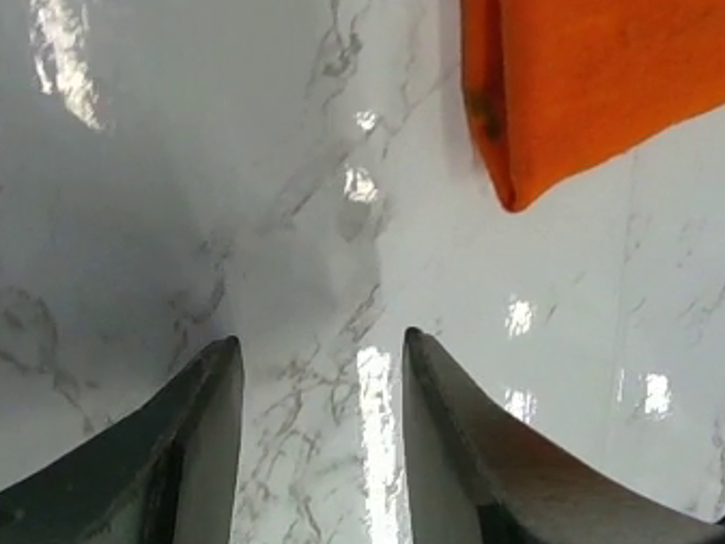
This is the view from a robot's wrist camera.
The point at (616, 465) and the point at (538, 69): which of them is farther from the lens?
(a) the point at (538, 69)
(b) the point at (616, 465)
b
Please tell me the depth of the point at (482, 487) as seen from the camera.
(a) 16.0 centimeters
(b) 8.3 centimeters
b
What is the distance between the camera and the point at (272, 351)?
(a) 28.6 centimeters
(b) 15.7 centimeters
b
